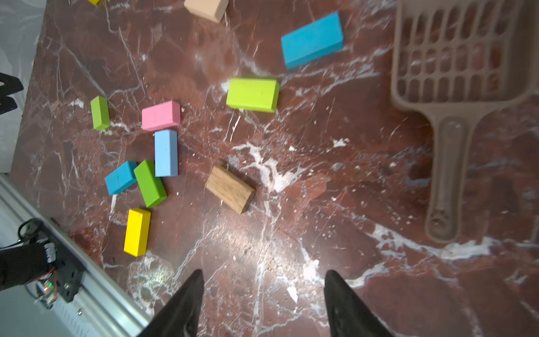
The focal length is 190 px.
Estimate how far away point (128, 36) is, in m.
0.327
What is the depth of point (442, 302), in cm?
16.4
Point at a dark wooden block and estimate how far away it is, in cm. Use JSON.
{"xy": [230, 189], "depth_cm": 22.7}
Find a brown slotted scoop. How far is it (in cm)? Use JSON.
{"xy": [449, 73], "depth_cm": 16.6}
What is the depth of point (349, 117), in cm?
19.6
